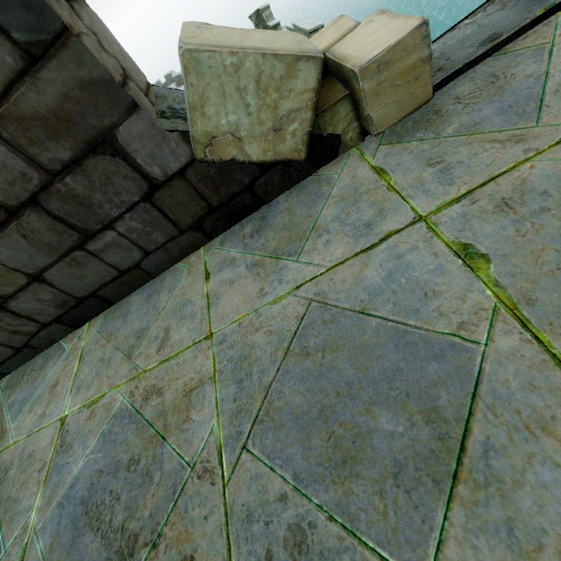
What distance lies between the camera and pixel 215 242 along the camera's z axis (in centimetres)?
198

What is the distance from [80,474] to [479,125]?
271cm

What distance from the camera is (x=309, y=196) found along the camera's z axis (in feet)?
5.65

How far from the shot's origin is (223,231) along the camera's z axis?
1.99 metres

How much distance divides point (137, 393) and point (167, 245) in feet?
3.14

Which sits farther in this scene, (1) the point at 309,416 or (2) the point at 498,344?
(1) the point at 309,416

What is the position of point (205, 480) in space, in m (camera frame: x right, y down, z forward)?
(-0.30, 0.81, 1.14)

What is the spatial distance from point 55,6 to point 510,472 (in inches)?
87.2

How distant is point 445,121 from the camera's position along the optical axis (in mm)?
1484

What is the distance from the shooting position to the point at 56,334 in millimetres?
2330

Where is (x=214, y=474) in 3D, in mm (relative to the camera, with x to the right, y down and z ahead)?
(-268, 785, 1135)

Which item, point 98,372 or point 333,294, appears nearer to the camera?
point 333,294

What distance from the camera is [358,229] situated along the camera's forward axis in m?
1.41

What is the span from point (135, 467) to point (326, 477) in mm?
969

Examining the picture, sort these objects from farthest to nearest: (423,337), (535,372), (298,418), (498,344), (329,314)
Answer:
(329,314)
(298,418)
(423,337)
(498,344)
(535,372)

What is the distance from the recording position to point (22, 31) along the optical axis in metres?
1.08

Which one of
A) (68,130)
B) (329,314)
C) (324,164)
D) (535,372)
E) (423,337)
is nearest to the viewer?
(535,372)

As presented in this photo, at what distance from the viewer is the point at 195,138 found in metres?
1.50

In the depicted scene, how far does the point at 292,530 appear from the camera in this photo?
912 mm

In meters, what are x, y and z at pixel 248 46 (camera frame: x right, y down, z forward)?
(-0.15, -1.07, 1.28)

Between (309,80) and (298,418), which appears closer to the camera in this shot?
(298,418)

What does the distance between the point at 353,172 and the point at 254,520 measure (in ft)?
5.55

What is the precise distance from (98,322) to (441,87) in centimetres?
284
